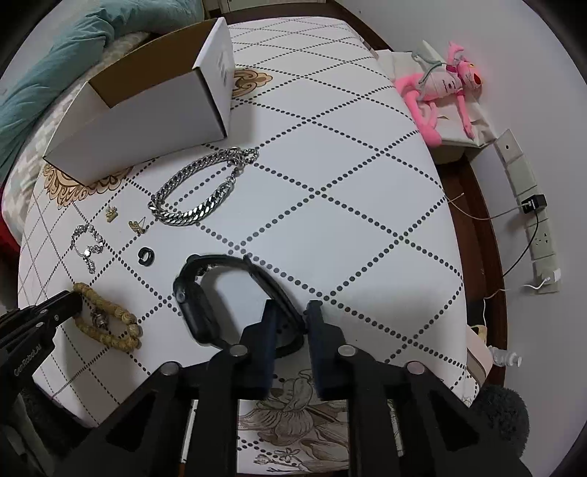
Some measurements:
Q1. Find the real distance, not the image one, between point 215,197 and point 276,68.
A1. 16.3 centimetres

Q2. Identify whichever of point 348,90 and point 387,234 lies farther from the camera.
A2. Point 348,90

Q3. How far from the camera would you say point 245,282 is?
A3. 13.5 centimetres

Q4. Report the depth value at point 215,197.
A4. 14.5 centimetres

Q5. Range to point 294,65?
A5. 18.2 centimetres

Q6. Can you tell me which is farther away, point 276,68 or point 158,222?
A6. Point 276,68

